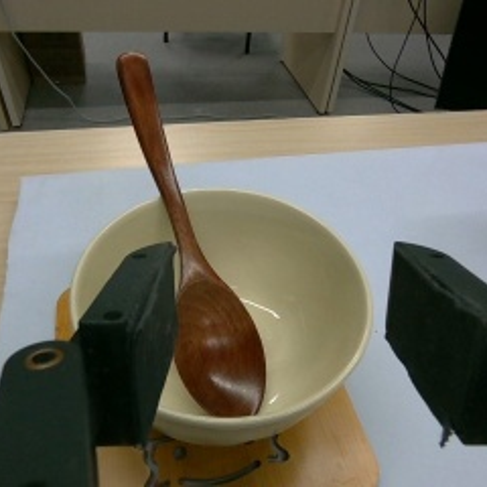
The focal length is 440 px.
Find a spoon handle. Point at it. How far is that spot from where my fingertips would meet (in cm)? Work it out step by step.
Where the fingertips would meet: pixel (286, 269), depth ≈ 11.2 cm
Spoon handle: pixel (132, 65), depth ≈ 21.4 cm
Forward = object depth - fingertip depth = 21.4 - 11.2 = 10.2 cm
Right of the fingertips ≈ -6.5 cm
Down from the fingertips ≈ -9.4 cm
Straight-line distance = √(forward² + right² + down²) = √(10.2² + (-6.5)² + (-9.4)²) = 15.3 cm
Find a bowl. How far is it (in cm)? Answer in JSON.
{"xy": [281, 258], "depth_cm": 22.8}
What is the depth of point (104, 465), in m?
0.186
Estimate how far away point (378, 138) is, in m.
0.446
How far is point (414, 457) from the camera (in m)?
0.204
